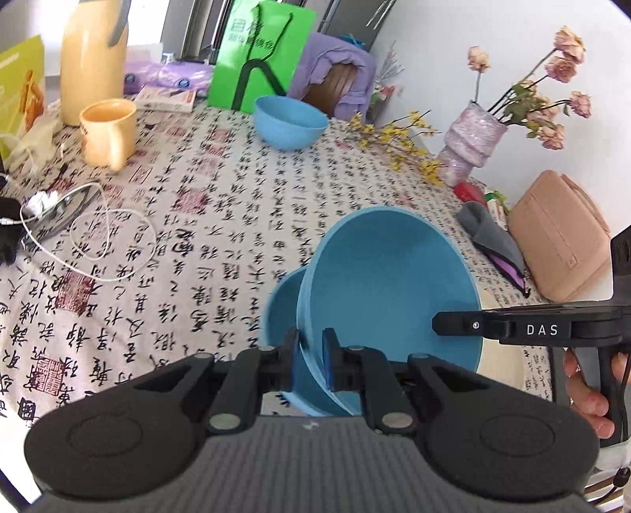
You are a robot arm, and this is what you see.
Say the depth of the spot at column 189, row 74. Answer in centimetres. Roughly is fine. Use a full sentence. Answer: The estimated depth of the spot at column 189, row 74 from the camera is 53 cm.
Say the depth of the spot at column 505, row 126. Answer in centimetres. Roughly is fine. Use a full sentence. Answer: The estimated depth of the spot at column 505, row 126 from the camera is 57 cm.
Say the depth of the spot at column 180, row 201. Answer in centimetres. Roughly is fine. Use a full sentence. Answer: The estimated depth of the spot at column 180, row 201 from the camera is 36 cm.
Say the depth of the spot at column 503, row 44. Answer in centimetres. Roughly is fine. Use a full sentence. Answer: The estimated depth of the spot at column 503, row 44 from the camera is 85 cm.
